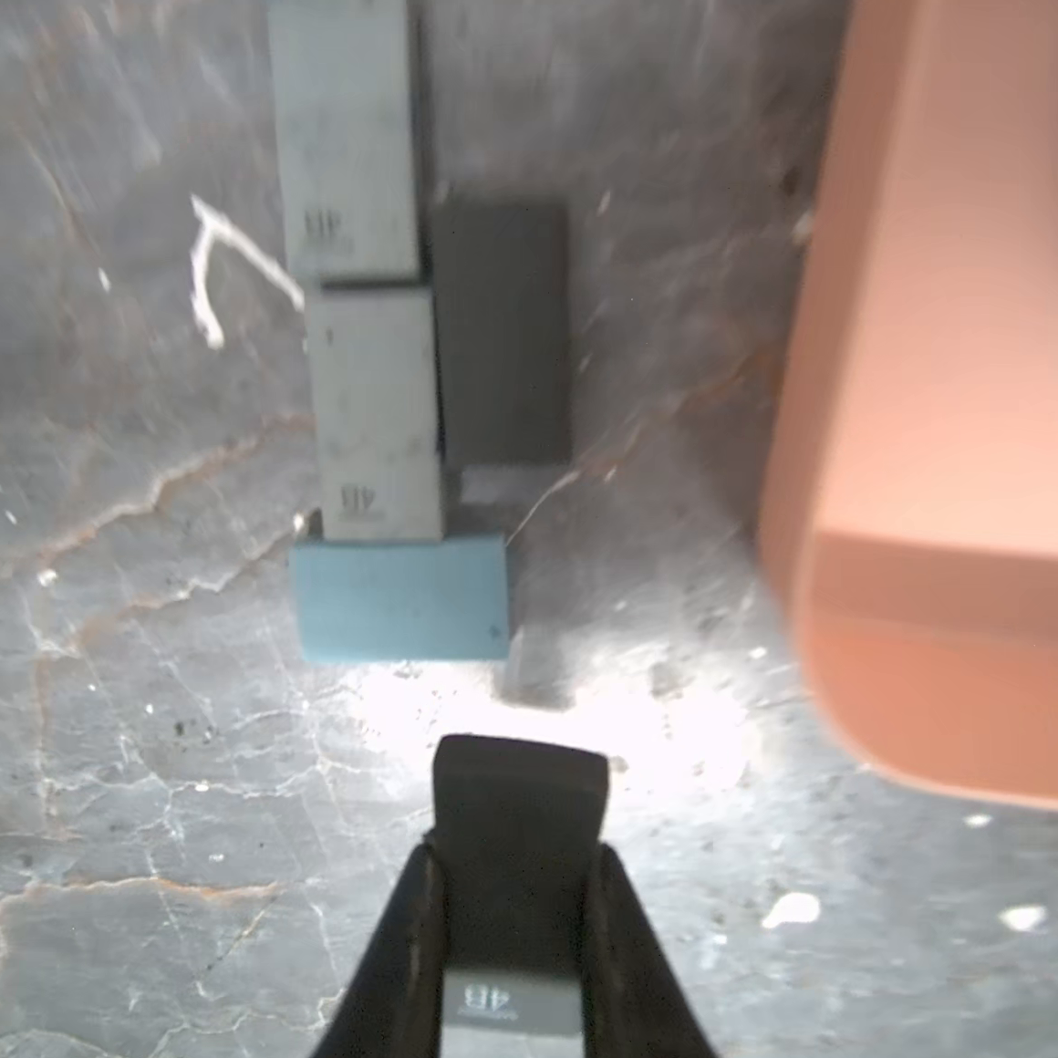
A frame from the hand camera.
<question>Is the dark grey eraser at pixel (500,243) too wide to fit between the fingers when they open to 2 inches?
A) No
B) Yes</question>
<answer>A</answer>
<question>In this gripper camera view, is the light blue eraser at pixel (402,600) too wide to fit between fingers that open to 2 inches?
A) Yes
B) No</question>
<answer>B</answer>
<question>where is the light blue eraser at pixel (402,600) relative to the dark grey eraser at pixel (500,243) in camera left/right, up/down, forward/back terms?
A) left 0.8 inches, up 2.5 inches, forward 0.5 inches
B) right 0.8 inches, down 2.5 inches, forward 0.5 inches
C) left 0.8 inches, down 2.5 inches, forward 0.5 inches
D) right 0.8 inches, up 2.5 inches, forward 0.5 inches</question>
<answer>C</answer>
